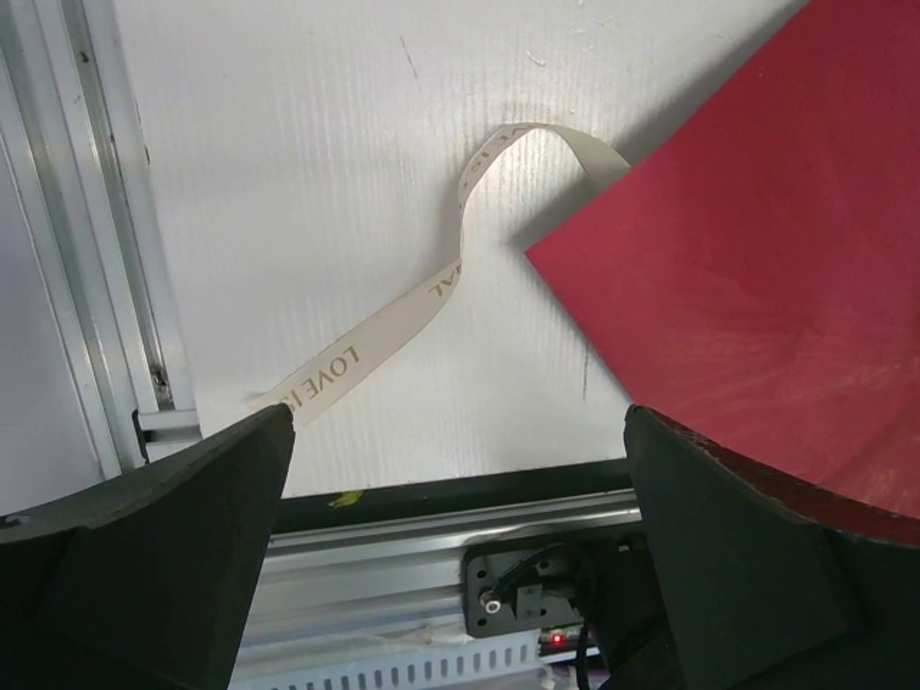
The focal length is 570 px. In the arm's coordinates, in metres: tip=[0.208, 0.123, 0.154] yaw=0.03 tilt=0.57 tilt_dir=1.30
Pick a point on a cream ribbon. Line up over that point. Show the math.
Cream ribbon: pixel (347, 362)
Spot straight below the gripper: (408, 294)
Offset right in the image ≈ -0.033 m
Offset up in the image ≈ -0.034 m
Image right, in the arm's axes = (cos(yaw), sin(yaw)) = (cos(0.03), sin(0.03)) = (1.000, 0.030)
Image up, in the arm's axes = (-sin(yaw), cos(yaw)) = (-0.030, 1.000)
Move = offset right × image right + offset up × image up = -0.033 × (1.000, 0.030) + (-0.034) × (-0.030, 1.000) = (-0.032, -0.035) m
New position = tip + move = (0.208, 0.123) + (-0.032, -0.035) = (0.176, 0.088) m
Distance to move = √((-0.032)² + (-0.035)²) = 0.047 m
Lined up before moving (within 0.02 m)? 0.047 ≥ 0.02, so no
